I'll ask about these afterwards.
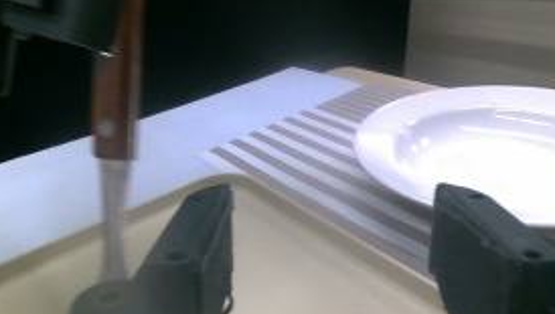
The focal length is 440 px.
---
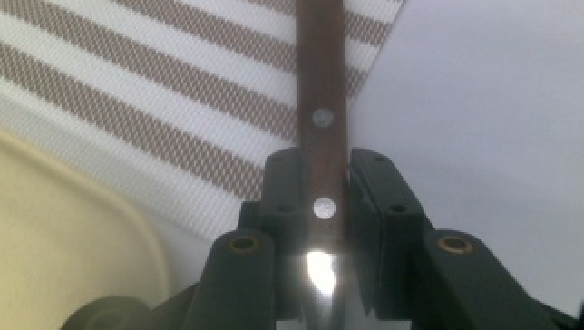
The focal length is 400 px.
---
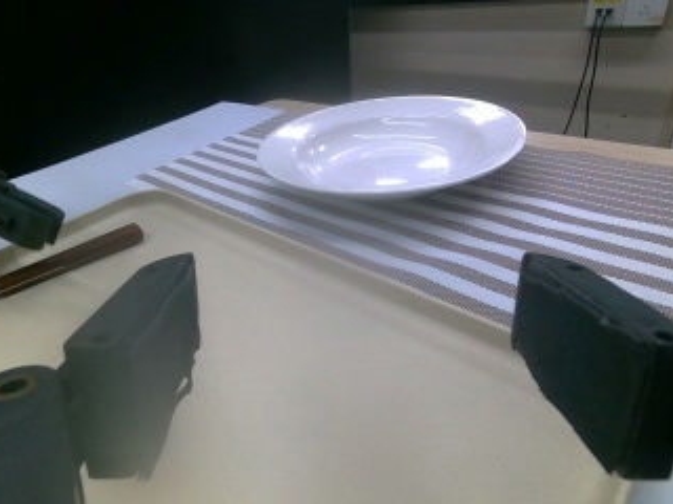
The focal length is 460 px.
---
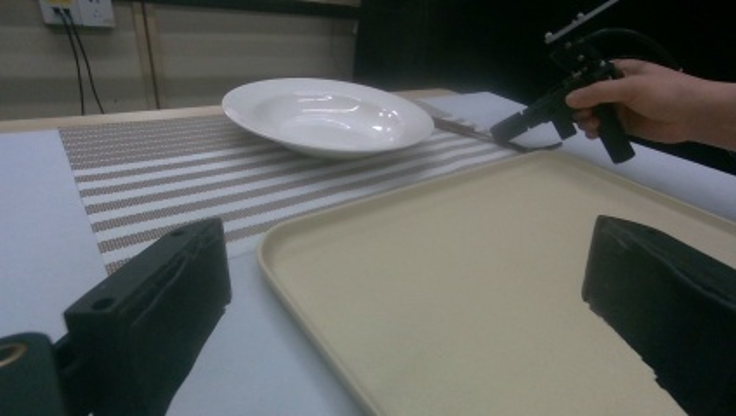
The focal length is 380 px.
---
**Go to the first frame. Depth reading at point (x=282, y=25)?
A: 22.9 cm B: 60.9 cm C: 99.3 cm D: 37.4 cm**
C

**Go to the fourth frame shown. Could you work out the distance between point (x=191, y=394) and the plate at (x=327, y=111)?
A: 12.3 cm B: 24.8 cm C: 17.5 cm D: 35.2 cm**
D

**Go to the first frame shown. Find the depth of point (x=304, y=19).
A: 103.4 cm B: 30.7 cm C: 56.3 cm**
A

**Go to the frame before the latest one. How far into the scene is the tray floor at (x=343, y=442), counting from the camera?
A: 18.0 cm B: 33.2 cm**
A

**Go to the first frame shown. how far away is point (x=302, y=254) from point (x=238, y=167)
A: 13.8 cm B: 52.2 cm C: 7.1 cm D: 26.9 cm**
A

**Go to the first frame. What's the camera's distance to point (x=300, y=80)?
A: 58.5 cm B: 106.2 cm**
A

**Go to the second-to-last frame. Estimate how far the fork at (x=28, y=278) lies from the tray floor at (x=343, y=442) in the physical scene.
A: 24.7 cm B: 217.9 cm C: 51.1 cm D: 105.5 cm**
A

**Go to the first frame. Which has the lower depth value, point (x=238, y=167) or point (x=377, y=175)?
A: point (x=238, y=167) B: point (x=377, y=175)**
B

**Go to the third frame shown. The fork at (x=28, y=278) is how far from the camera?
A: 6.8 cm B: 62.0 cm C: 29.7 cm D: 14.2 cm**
C

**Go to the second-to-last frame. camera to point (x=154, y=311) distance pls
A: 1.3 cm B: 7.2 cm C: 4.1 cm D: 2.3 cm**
B

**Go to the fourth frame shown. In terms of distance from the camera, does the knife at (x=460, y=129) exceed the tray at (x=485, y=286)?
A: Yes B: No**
A

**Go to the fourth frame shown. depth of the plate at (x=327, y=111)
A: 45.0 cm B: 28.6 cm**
A

